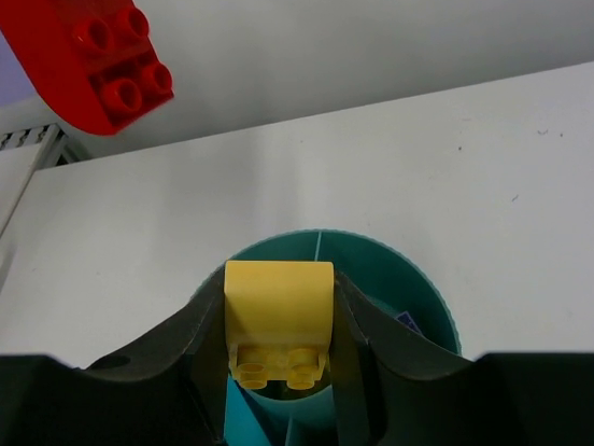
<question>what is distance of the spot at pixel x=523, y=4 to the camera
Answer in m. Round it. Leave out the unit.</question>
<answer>0.47</answer>
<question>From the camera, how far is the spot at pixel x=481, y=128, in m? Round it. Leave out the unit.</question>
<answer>0.40</answer>
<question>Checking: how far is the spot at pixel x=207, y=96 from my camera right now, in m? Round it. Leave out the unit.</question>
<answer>0.55</answer>
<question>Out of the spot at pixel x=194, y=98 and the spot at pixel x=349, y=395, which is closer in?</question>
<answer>spot at pixel x=349, y=395</answer>
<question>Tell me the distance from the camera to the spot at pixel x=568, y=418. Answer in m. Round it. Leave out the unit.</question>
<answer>0.03</answer>
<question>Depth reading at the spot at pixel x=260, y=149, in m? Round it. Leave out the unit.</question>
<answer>0.45</answer>
